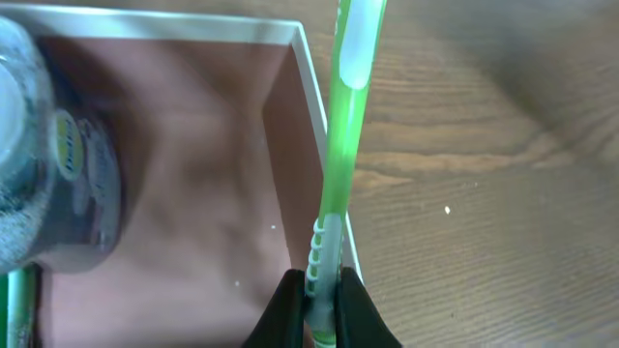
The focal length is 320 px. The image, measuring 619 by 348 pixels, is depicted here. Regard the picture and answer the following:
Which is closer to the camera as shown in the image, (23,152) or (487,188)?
(23,152)

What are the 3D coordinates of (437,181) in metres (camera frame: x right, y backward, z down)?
(0.102, -0.256, 0.005)

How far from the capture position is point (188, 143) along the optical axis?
0.20m

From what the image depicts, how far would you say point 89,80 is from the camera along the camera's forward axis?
14.9 cm

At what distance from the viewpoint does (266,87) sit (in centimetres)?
18.3

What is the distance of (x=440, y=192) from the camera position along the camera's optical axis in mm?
255

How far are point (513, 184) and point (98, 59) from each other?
319mm

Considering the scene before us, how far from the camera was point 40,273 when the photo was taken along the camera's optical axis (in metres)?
0.15

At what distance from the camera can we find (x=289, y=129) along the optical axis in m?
0.17

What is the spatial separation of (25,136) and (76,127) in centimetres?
3.4

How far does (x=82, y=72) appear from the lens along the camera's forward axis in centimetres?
14.2

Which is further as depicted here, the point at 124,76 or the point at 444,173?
the point at 444,173

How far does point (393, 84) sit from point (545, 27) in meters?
0.24

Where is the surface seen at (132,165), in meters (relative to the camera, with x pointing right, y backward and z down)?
(-0.105, -0.183, -0.006)

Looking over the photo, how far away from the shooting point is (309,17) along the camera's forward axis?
25.3 cm

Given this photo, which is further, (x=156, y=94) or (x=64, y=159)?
(x=156, y=94)

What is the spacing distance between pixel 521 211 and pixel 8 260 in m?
0.33
